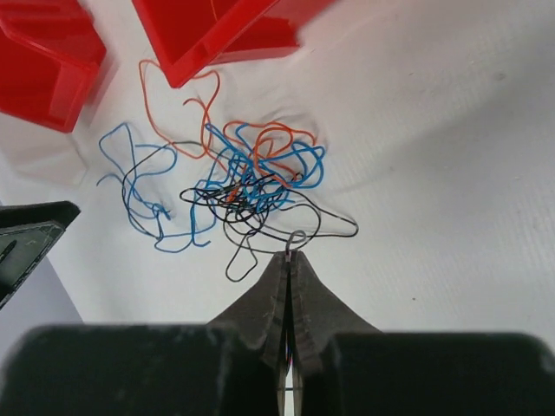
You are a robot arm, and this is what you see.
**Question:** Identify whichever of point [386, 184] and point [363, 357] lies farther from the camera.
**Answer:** point [386, 184]

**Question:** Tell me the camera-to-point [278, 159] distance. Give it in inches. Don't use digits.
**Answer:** eleven inches

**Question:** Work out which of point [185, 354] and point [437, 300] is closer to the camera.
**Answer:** point [185, 354]

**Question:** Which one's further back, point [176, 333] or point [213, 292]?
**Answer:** point [213, 292]

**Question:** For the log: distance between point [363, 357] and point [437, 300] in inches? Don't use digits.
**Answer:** ten inches

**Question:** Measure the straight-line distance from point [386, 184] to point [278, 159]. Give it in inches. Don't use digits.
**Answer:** three inches

